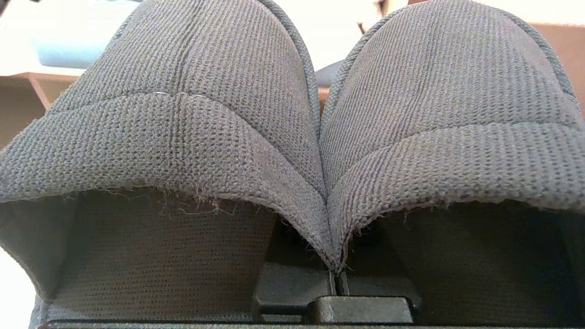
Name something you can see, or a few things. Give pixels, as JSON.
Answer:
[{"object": "slippers", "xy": [293, 151]}]

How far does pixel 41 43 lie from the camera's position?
67.2 centimetres
